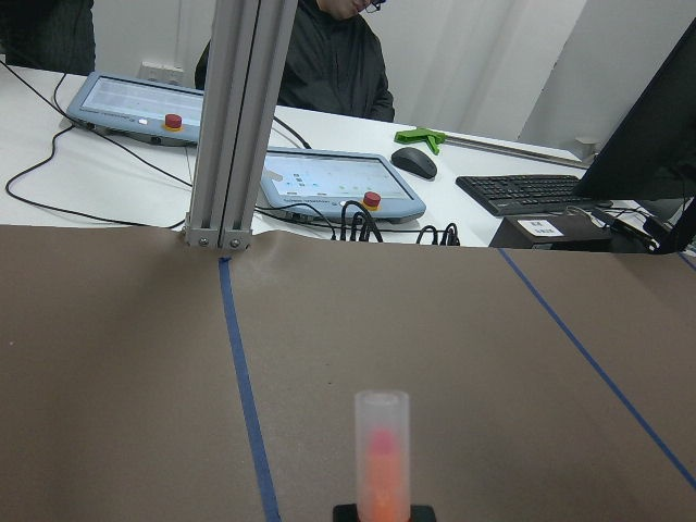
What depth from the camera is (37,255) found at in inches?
18.36

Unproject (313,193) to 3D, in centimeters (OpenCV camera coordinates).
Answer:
(-5.9, -12.0, 86.3)

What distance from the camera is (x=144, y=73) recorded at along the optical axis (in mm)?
2197

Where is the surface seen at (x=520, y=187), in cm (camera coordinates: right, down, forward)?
(40.2, -17.7, 117.9)

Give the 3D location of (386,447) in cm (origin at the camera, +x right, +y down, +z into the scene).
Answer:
(1.1, 5.4, 14.9)

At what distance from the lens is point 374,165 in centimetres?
101.9

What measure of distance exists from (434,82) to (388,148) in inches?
61.92

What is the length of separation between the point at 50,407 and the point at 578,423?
45.8 cm

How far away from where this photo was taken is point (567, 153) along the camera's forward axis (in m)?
1.556

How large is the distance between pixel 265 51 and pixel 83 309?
270 mm

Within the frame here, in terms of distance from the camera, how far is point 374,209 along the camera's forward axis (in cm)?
86.4

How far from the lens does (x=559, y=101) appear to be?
2161 mm

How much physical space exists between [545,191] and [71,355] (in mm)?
1088

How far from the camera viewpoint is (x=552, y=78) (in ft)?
6.847

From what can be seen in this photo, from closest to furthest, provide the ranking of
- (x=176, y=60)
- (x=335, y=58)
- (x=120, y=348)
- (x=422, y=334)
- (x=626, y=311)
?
1. (x=120, y=348)
2. (x=422, y=334)
3. (x=626, y=311)
4. (x=335, y=58)
5. (x=176, y=60)

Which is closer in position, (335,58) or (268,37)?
(268,37)

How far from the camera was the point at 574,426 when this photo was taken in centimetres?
48.6

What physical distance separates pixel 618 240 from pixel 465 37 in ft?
5.628

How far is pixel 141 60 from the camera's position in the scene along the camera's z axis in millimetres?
2165

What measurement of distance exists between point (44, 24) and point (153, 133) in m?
0.446

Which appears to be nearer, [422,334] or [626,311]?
[422,334]

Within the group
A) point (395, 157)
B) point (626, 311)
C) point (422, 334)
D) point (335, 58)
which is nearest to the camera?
point (422, 334)

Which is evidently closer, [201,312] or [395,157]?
[201,312]
